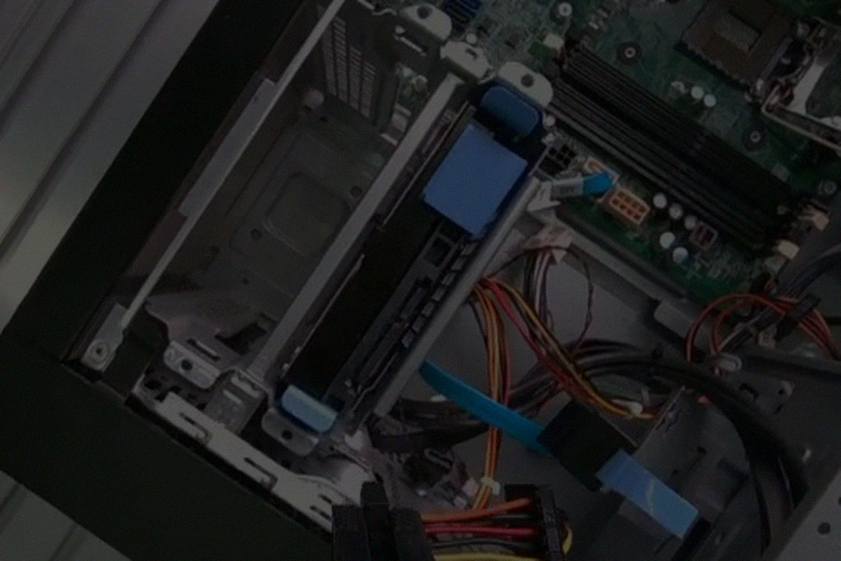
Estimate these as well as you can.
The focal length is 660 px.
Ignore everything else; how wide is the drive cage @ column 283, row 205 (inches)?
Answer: about 3.4 in
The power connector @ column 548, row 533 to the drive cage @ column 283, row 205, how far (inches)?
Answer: about 8.8 in
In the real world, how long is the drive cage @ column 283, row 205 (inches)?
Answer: about 5.4 in
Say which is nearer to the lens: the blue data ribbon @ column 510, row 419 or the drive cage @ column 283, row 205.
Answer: the blue data ribbon
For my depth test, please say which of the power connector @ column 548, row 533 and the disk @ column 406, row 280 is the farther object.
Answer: the disk
